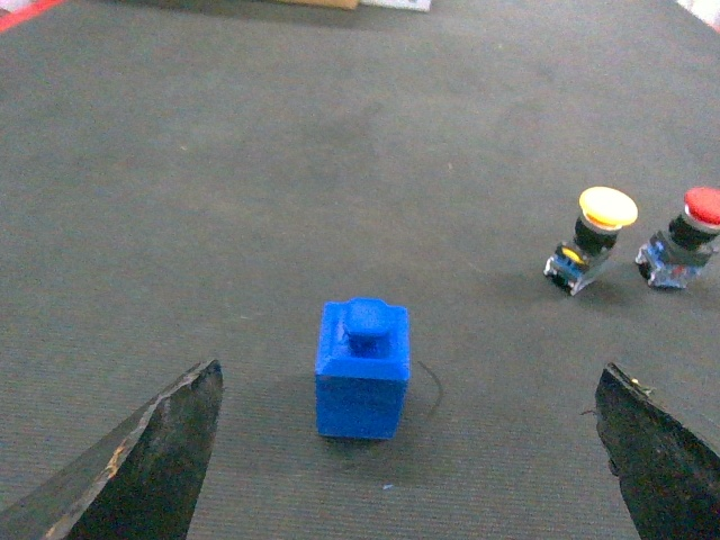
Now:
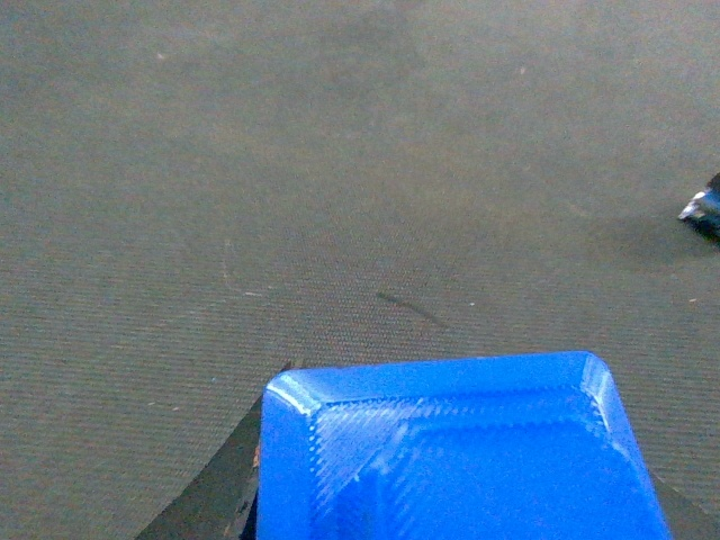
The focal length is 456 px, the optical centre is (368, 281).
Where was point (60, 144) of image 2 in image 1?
[109, 212]
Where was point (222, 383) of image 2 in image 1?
[224, 371]
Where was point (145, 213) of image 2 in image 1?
[172, 262]
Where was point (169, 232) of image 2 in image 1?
[188, 275]
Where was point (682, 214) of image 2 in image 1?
[545, 271]
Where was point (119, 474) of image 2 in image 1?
hidden
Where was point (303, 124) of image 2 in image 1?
[285, 202]
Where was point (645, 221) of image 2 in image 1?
[520, 275]
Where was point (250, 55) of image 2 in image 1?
[248, 149]
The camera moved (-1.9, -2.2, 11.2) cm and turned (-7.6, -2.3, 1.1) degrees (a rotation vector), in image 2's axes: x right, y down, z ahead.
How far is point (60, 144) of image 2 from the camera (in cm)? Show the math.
In image 1: (109, 212)
Lens distortion: small
Without the rotation = (109, 212) rotated by (7.6, 2.3, -1.1) degrees = (124, 156)
Parallax in x = 124 − 60 = 64 px
Pixels from centre = 124 − 368 = -244 px
Depth = (focal length × move right − pixels from centre × move ahead) ÷ parallax = (456 × (-1.9) − (-244) × 11.2) ÷ 64 = (-866.4 − (-2732.8)) ÷ 64 = 1866.4 ÷ 64 = 29.2 cm
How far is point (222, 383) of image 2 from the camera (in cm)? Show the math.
In image 1: (224, 371)
Lens distortion: small
Without the rotation = (224, 371) rotated by (7.6, 2.3, -1.1) degrees = (247, 311)
Parallax in y = 311 − 383 = -72 px
Pixels from centre = 311 − 281 = 30 px
Depth = (focal length × move down − pixels from centre × move ahead) ÷ parallax = (456 × (-2.2) − 30 × 11.2) ÷ (-72) = (-1003.2 − 336) ÷ (-72) = -1339.2 ÷ (-72) = 18.6 cm
